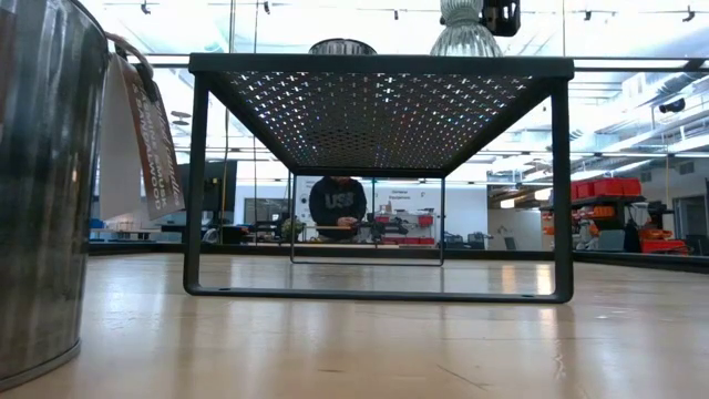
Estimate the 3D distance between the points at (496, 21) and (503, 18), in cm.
0.8
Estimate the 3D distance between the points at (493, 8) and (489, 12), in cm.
0.6
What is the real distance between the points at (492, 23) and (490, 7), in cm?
2.1
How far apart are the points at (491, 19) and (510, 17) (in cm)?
2.5
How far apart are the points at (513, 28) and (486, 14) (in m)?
0.033
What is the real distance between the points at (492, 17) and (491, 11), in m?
0.008
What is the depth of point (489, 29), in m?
0.400
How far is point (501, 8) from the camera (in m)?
0.387
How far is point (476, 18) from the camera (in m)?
0.414
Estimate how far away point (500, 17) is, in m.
0.397
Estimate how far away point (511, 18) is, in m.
0.371
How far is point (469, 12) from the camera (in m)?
0.408
